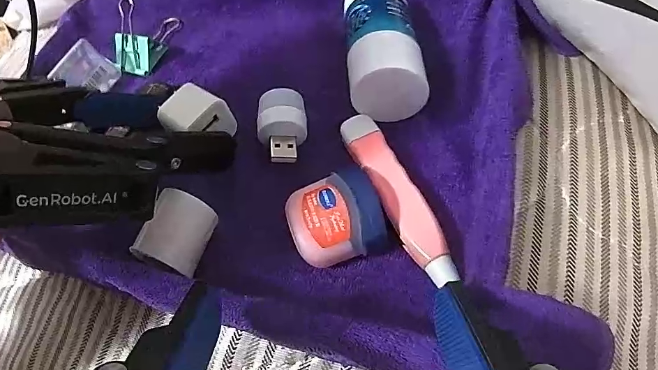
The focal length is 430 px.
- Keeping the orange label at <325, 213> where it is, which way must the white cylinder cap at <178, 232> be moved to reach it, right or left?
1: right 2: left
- 1
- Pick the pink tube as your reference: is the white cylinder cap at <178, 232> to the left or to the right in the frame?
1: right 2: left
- 2
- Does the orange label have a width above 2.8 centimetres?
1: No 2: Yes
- 1
